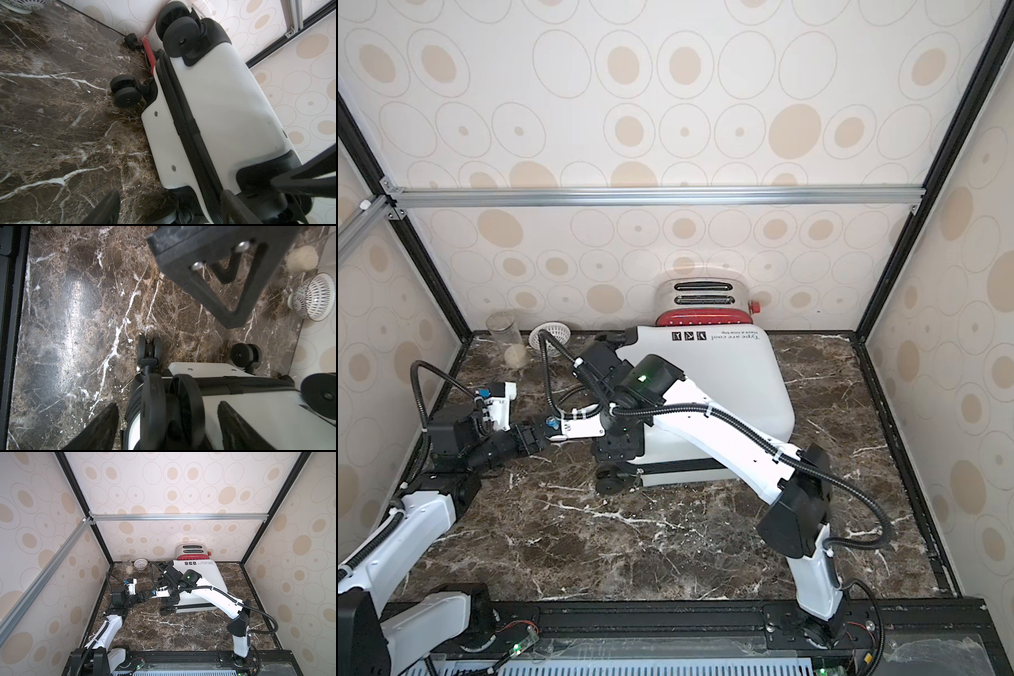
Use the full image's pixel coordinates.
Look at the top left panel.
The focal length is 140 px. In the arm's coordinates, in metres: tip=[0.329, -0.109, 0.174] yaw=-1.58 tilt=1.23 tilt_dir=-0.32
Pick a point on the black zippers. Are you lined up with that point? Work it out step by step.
Black zippers: at (186, 129)
Where the gripper would land if lowered straight down: (96, 214)
Error right in the image ~ 0.070 m
Error up in the image ~ 0.104 m
Image right, in the arm's axes = (cos(yaw), sin(yaw)) = (cos(-1.58), sin(-1.58)) = (-0.009, -1.000)
Image up, in the arm's axes = (-sin(yaw), cos(yaw)) = (1.000, -0.009)
Move = error right * image right + error up * image up = 0.070 * (-0.009, -1.000) + 0.104 * (1.000, -0.009) = (0.103, -0.071) m
New position = tip + move = (0.329, -0.109) + (0.103, -0.071) = (0.432, -0.180) m
Distance to move = sqrt(0.103**2 + (-0.071)**2) = 0.125 m
Lined up (within 0.02 m)? 0.125 >= 0.02, so no
